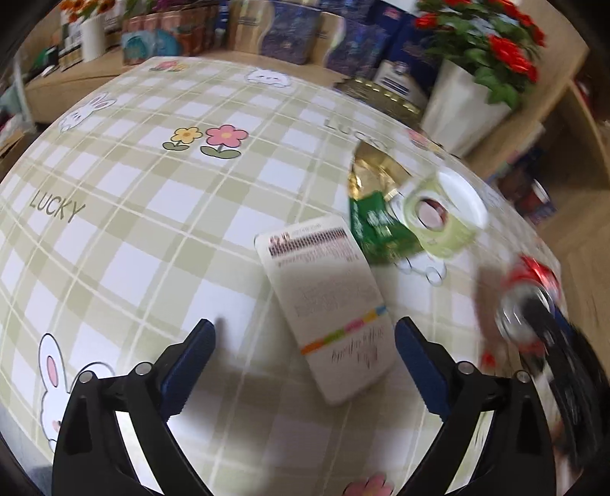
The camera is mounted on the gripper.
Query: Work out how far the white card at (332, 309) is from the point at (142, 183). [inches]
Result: 6.7 in
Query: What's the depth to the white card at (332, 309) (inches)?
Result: 5.2 in
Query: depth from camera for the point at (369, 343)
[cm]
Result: 12.9 cm
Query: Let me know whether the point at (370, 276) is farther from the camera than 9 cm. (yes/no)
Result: yes
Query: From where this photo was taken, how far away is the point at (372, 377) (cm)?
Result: 11.9 cm
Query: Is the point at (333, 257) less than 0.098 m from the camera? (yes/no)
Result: no
